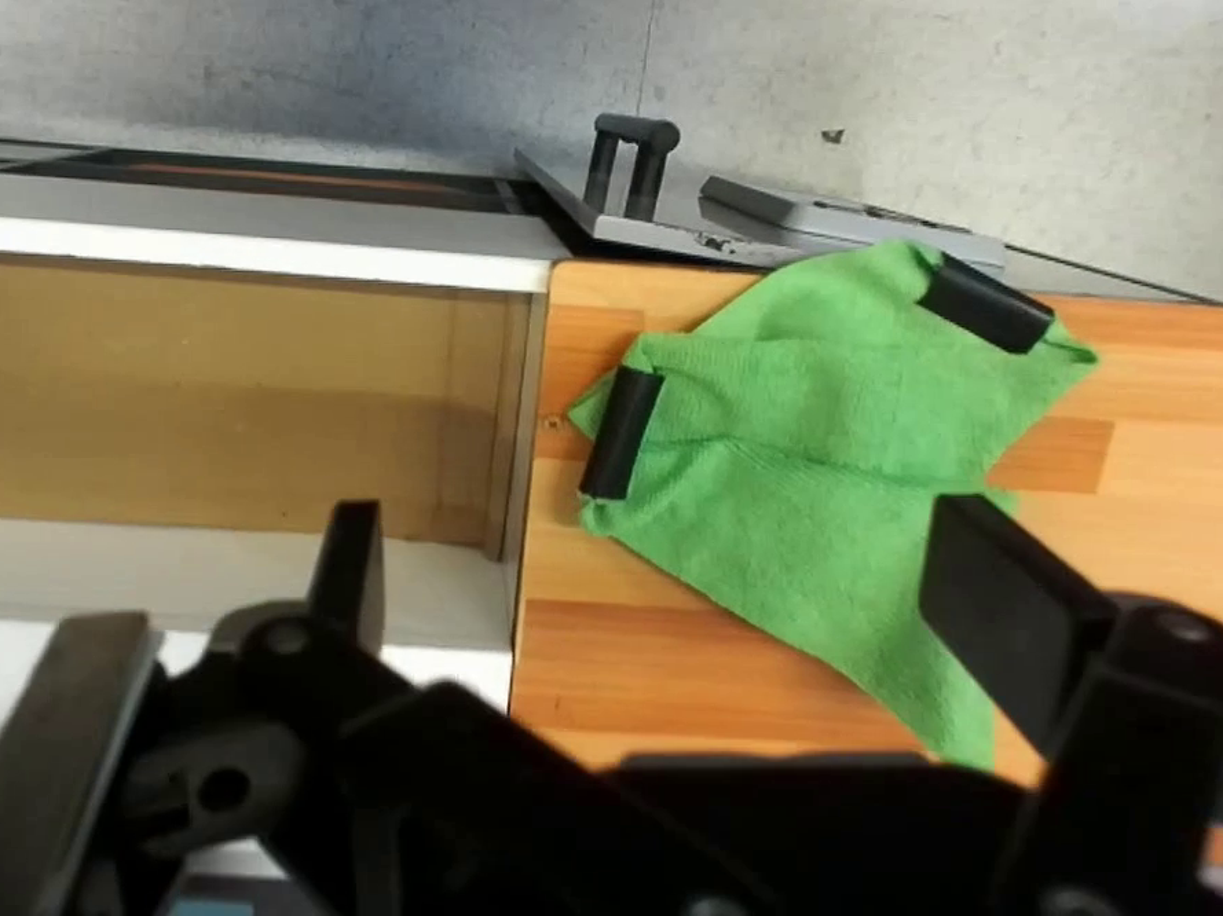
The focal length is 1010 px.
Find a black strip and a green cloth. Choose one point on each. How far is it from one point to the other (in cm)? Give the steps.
Black strip: pixel (637, 384), depth ≈ 36.8 cm
Green cloth: pixel (846, 409), depth ≈ 36.5 cm
Difference across the image ≈ 7.6 cm
Depth difference = 36.8 − 36.5 = 0.3 cm
Distance = √(difference across the image² + depth difference²) = √(7.6² + 0.3²) = 7.6 cm
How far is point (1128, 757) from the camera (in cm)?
9.0
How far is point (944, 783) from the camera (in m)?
0.10
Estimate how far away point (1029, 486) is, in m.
0.40
